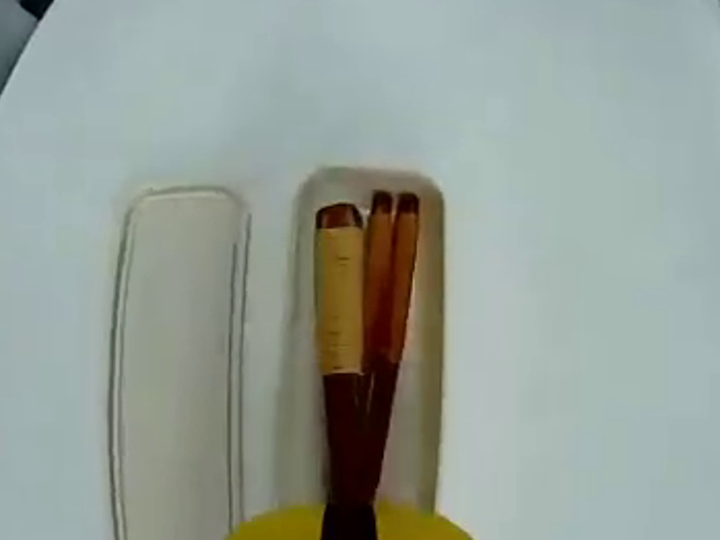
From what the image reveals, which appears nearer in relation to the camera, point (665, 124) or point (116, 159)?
point (116, 159)

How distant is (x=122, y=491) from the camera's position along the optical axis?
13.6 centimetres

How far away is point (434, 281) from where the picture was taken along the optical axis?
15.1cm

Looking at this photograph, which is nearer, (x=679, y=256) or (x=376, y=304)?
(x=376, y=304)

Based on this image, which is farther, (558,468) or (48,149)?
(48,149)

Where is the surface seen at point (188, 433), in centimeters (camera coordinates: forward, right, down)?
(14.4, -6.3, 6.0)

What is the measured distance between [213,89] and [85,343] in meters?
0.13

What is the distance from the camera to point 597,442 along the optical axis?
14.9 centimetres

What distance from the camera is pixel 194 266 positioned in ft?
0.53

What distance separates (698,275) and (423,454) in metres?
0.17

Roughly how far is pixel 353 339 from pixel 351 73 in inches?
5.04

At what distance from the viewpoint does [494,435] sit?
0.488 ft

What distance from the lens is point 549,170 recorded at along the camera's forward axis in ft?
0.59

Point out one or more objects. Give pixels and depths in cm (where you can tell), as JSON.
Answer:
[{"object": "open cutlery case", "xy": [428, 367], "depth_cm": 14.3}, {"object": "white table", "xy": [628, 244], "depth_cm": 17.3}, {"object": "reddish-brown utensil", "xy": [339, 510]}]

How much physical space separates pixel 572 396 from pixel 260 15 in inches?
9.27

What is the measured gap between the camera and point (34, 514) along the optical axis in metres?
0.13

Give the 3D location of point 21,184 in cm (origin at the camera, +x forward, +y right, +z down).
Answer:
(17.1, -17.1, -4.9)

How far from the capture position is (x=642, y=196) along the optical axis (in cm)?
18.1
